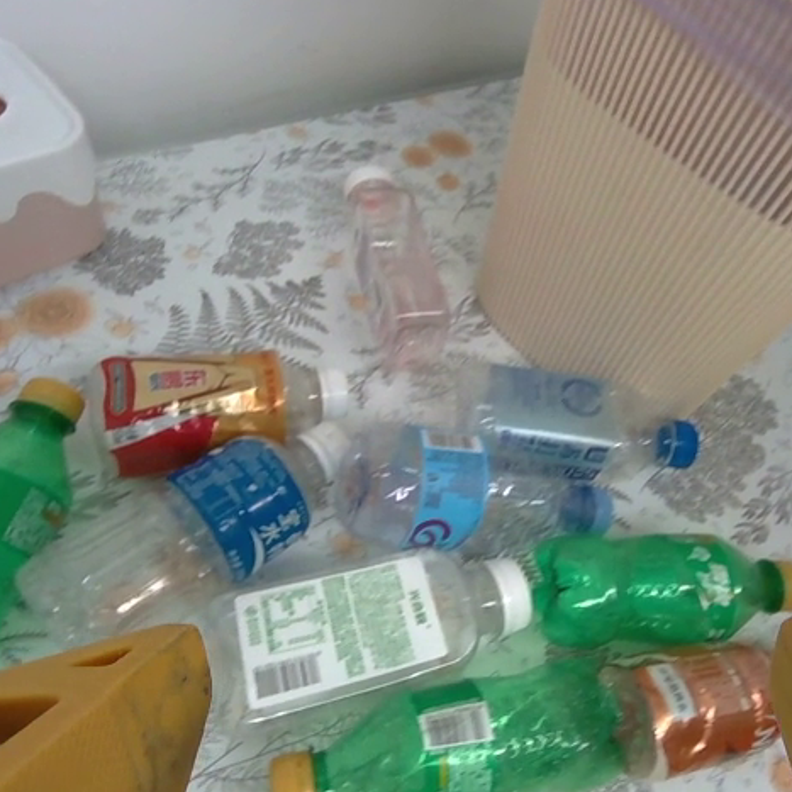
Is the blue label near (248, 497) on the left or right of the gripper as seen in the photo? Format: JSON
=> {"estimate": "left"}
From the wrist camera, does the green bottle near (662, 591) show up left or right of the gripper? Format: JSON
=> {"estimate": "right"}
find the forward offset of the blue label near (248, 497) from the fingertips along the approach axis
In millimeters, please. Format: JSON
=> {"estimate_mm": 199}
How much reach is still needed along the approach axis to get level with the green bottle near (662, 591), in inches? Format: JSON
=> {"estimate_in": 8.1}
